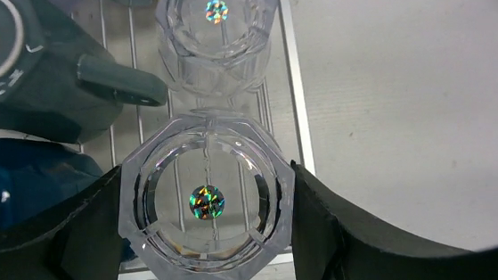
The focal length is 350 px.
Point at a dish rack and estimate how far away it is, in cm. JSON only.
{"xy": [124, 29], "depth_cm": 32.0}
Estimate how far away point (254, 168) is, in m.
0.131
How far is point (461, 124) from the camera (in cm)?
32.4
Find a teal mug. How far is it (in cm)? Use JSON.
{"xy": [20, 70], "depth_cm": 15.8}
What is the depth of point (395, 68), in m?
0.328
